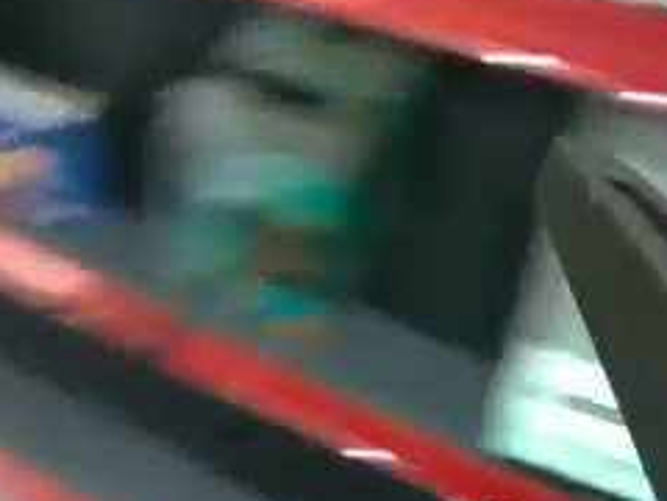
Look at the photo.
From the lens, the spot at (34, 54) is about 0.976 meters away.
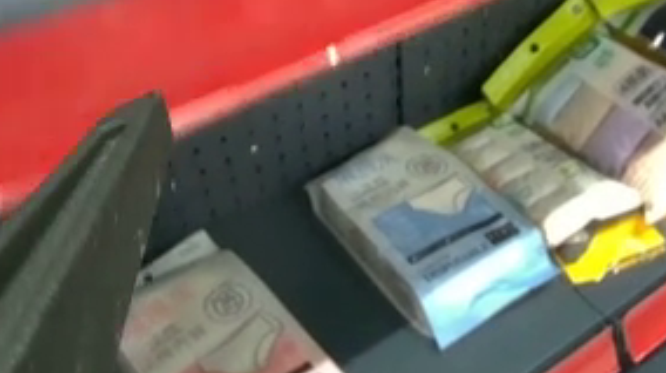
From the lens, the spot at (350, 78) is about 0.727 meters away.
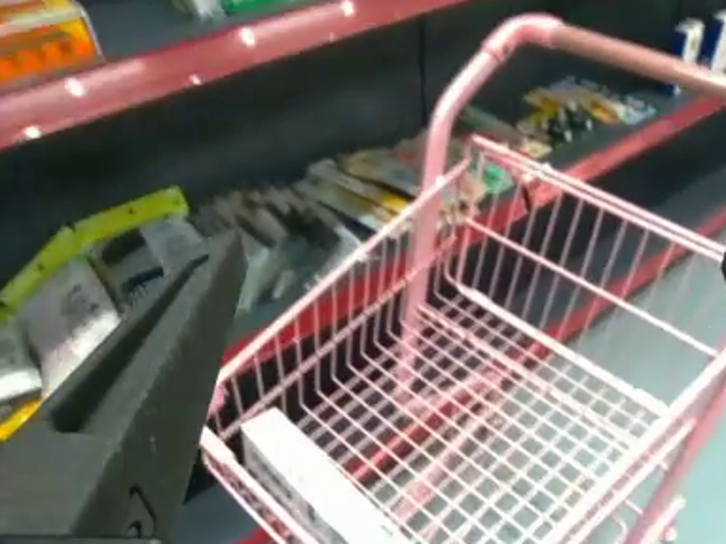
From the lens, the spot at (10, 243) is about 0.986 meters away.
